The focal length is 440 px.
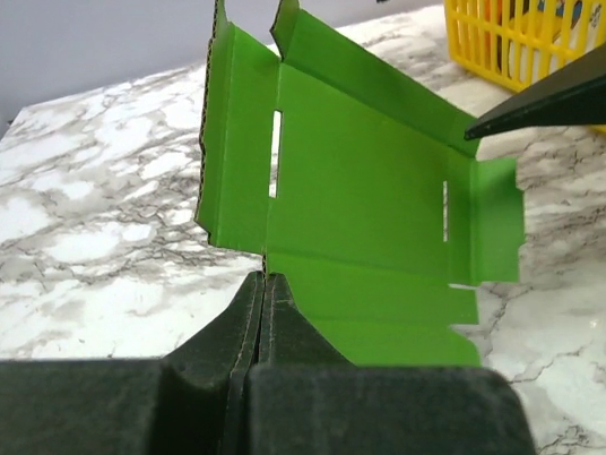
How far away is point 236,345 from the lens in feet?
0.278

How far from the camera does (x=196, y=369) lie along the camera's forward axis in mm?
71

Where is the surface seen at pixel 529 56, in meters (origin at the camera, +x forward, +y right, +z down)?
(0.401, 0.204, -0.154)

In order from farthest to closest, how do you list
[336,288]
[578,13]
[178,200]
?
[178,200] → [578,13] → [336,288]

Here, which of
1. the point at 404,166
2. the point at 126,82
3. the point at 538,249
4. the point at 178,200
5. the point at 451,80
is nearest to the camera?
the point at 404,166

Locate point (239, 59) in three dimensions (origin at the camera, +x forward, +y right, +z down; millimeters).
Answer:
(163, -24, -62)

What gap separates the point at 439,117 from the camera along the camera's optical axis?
0.798 ft

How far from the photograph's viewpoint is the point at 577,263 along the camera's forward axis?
0.308 m

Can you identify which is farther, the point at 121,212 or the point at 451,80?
the point at 451,80

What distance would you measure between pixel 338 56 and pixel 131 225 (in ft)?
1.003

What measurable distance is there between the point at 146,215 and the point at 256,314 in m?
0.360

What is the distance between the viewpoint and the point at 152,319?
0.341 metres

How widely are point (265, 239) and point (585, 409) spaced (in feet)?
0.689

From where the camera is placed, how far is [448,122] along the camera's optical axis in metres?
0.249

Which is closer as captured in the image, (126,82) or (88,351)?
(88,351)

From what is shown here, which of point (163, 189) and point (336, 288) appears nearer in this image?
point (336, 288)

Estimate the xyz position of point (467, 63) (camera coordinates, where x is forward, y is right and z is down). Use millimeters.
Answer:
(485, 179, -178)

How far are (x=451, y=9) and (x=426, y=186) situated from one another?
1.041 ft

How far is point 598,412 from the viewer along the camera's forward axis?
242 millimetres

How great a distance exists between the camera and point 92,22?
0.614 metres

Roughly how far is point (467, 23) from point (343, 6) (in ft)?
0.832

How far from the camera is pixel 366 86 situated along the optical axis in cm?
20.8

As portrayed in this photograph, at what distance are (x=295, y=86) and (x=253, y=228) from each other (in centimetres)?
6.4
